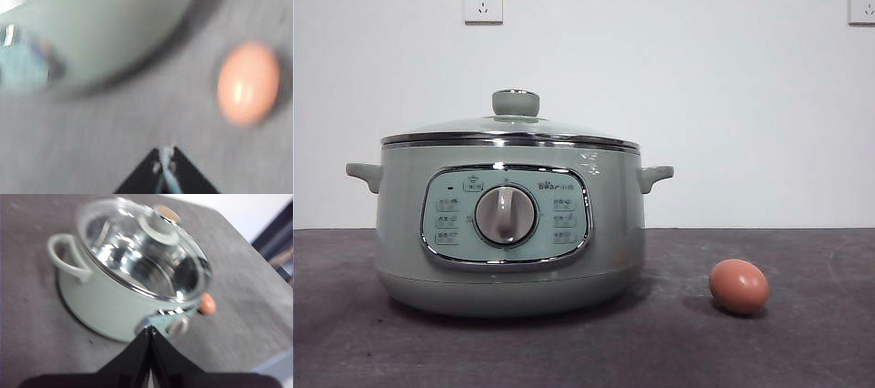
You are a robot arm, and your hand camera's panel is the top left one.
Input: How much jaw opening does the egg located at [248, 82] require?
Output: 0.045 m
Input: how long is the egg located at [248, 82]
Output: 0.063 m
Input: Depth reading at the egg located at [248, 82]?
Output: 0.332 m
